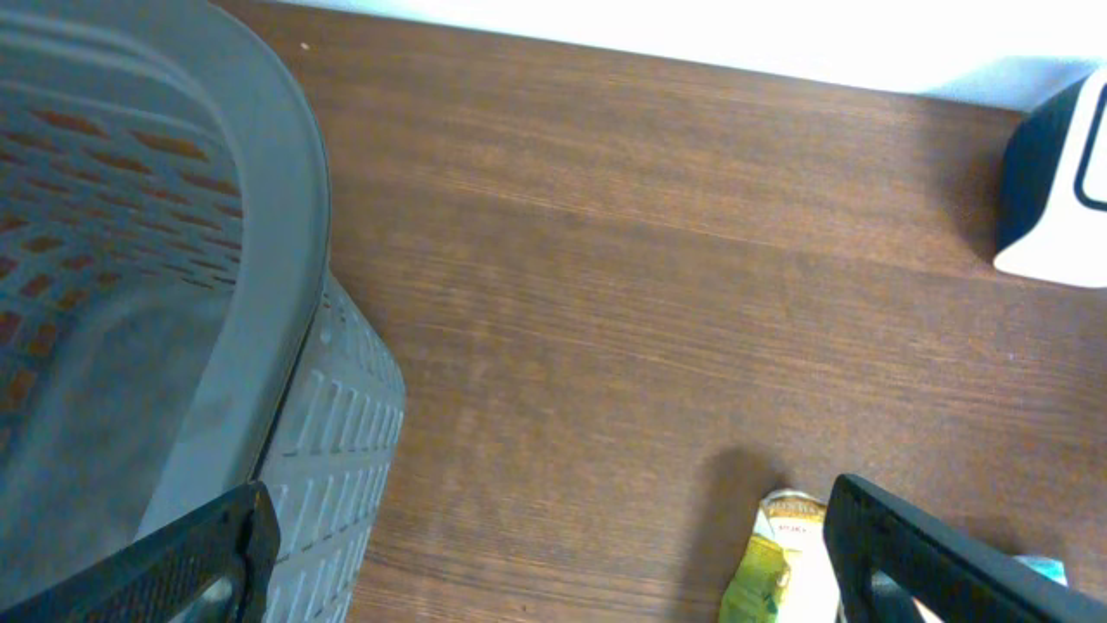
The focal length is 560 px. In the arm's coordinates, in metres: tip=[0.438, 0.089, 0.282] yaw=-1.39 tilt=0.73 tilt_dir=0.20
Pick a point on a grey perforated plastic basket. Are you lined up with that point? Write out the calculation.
Grey perforated plastic basket: pixel (185, 329)
Where the gripper would land if it went straight down: (560, 482)
Gap right in the image ≈ -0.258 m
Gap up in the image ≈ 0.097 m
Image right, in the arm's axes = (cos(yaw), sin(yaw)) = (cos(-1.39), sin(-1.39)) = (0.180, -0.984)
Image up, in the arm's axes = (-sin(yaw), cos(yaw)) = (0.984, 0.180)
Move = gap right × image right + gap up × image up = -0.258 × (0.180, -0.984) + 0.097 × (0.984, 0.180) = (0.049, 0.271) m
Target = tip + move = (0.438, 0.089) + (0.049, 0.271) = (0.487, 0.360) m
Length of the move = √(0.049² + 0.271²) = 0.275 m
Lined up (within 0.02 m)? 0.275 ≥ 0.02, so no
